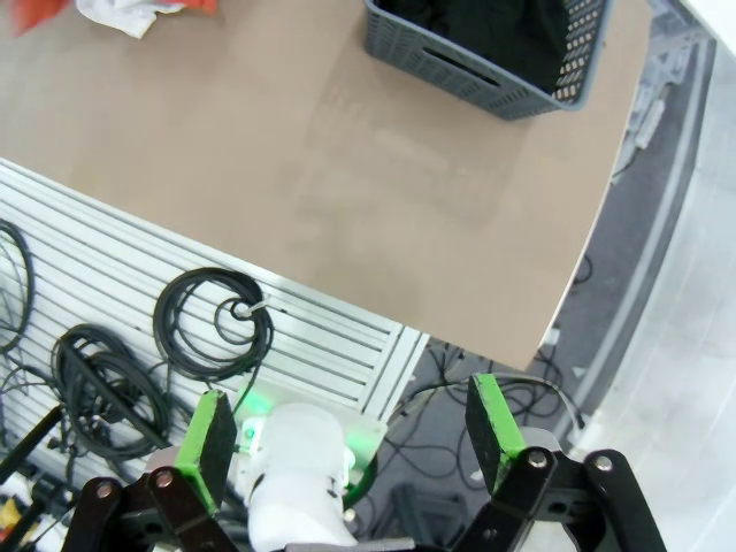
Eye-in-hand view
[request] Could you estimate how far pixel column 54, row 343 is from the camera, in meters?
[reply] Approximately 0.569 m
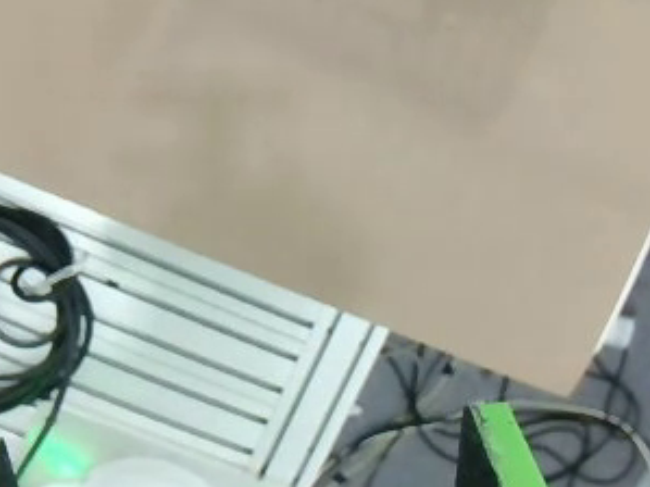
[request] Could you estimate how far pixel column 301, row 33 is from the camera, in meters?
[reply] Approximately 0.441 m
